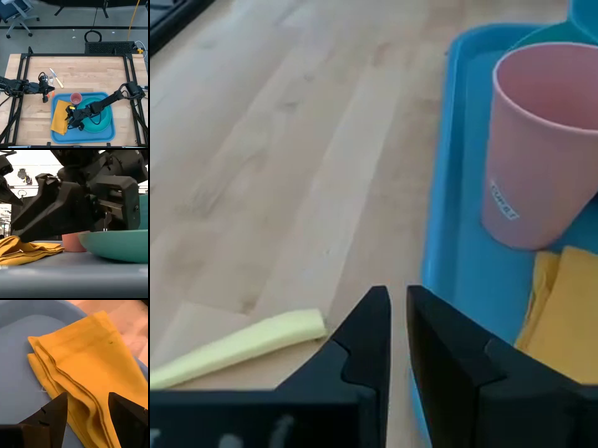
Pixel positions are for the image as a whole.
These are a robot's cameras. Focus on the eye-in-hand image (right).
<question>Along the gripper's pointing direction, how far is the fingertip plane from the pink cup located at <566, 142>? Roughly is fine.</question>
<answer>0.10 m</answer>
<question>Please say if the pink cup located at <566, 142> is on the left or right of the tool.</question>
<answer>right</answer>
